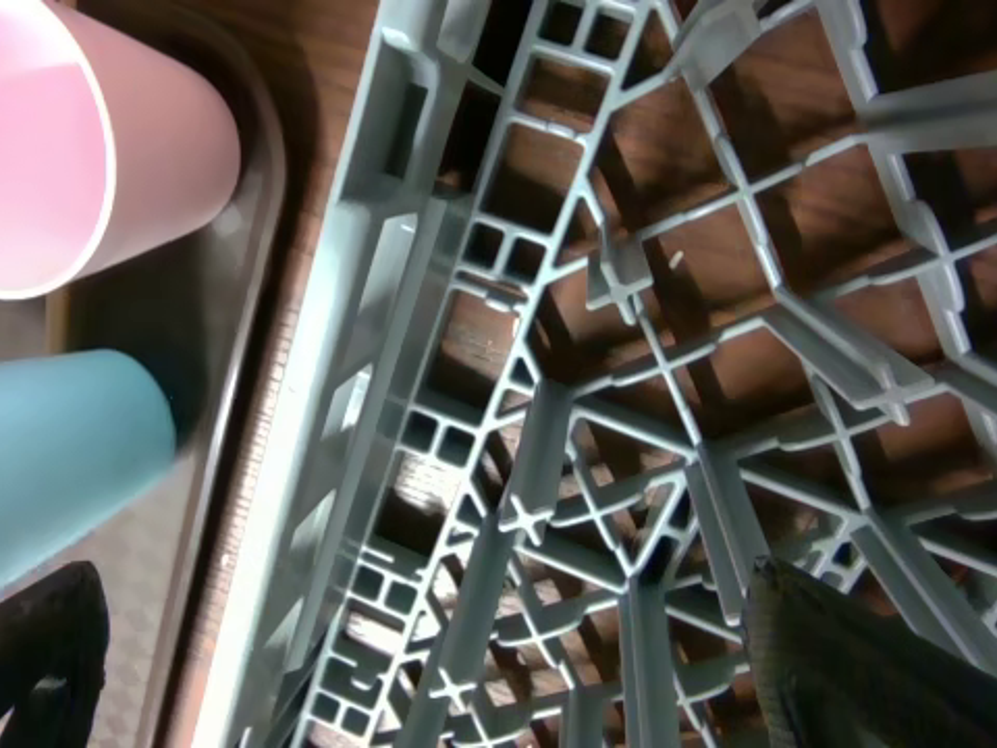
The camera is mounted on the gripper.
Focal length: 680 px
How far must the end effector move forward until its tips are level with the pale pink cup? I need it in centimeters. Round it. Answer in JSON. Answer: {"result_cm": 15}
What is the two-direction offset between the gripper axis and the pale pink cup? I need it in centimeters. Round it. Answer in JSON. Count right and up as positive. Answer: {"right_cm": -12, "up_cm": 5}
